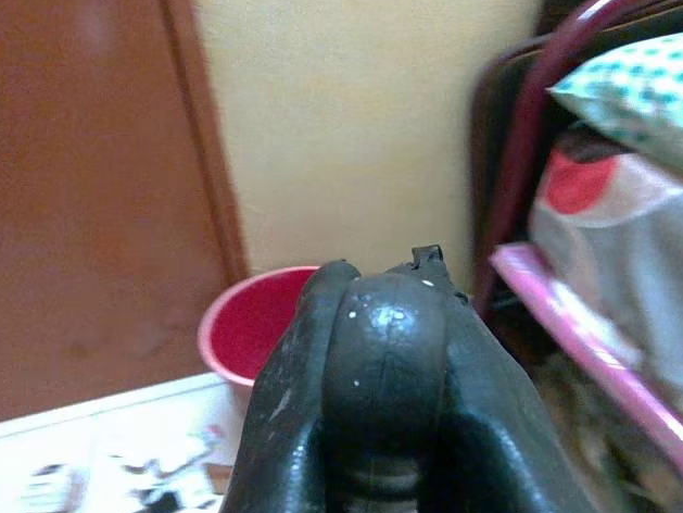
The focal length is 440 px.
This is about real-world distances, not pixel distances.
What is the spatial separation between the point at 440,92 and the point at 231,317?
1.724 ft

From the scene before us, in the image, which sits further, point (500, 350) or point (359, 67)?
point (359, 67)

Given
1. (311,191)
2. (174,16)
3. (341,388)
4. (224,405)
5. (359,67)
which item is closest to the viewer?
(341,388)

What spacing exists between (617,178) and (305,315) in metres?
0.616

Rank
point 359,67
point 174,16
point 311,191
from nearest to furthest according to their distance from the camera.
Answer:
point 174,16 < point 359,67 < point 311,191

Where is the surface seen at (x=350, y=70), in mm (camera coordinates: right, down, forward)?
(13, -280, 665)

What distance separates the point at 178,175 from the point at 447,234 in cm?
52.9

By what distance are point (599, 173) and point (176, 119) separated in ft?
1.959

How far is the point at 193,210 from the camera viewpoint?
754 millimetres

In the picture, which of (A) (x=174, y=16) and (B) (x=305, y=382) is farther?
(A) (x=174, y=16)

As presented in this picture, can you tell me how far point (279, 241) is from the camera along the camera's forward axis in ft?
2.715

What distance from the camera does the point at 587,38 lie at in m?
0.590

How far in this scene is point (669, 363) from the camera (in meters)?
0.515

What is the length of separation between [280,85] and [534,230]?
47.1 centimetres

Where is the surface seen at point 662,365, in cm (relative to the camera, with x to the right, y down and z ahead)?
(37.7, 12.8, 52.2)

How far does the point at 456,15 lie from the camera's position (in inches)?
25.72

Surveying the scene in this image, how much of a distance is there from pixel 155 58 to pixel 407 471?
66.9 centimetres

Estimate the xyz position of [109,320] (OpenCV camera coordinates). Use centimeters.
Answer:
(-44.0, 12.0, 84.3)

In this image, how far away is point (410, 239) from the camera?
90.0 cm

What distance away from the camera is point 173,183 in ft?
2.346

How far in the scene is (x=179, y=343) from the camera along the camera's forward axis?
92.0 cm

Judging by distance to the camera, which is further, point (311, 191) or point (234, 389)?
point (311, 191)

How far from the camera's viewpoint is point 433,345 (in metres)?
0.060
